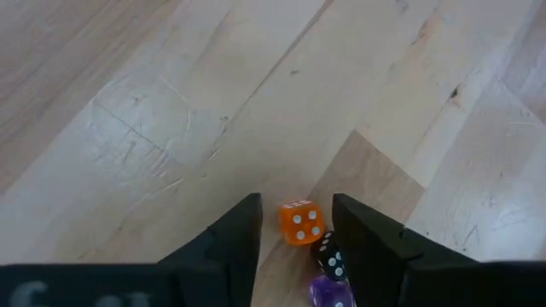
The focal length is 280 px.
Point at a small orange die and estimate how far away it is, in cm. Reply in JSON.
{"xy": [300, 214], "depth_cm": 10.0}
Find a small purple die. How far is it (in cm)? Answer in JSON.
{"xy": [330, 294], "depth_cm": 10.3}
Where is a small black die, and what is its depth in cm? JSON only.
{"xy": [325, 251], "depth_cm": 10.6}
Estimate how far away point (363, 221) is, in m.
0.080
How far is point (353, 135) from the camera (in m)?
0.121
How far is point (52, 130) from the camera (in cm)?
9.3
